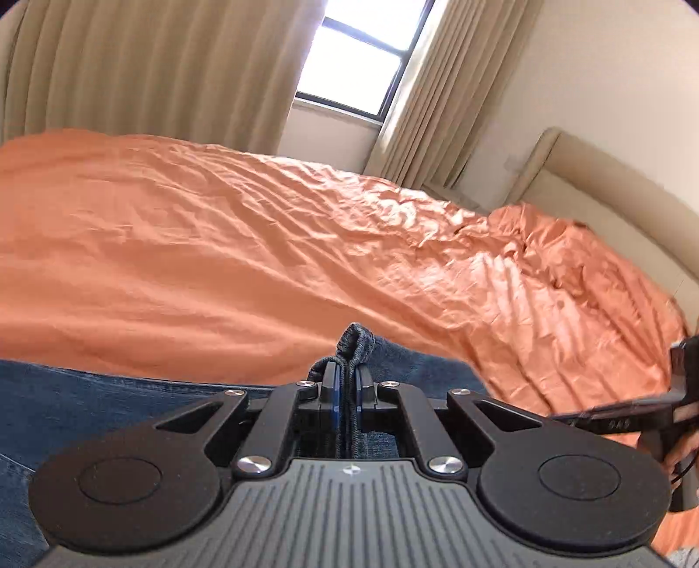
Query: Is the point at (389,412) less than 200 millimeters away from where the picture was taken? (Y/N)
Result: Y.
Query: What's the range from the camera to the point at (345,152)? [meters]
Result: 1.745 meters or so.
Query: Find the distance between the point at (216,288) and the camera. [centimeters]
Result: It's about 34.1 centimeters away.
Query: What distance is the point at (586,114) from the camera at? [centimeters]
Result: The point at (586,114) sits about 112.0 centimeters away.
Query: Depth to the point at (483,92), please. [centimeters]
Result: 157.6 centimeters.
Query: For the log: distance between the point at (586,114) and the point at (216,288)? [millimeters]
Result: Around 1768 millimeters, point to point.
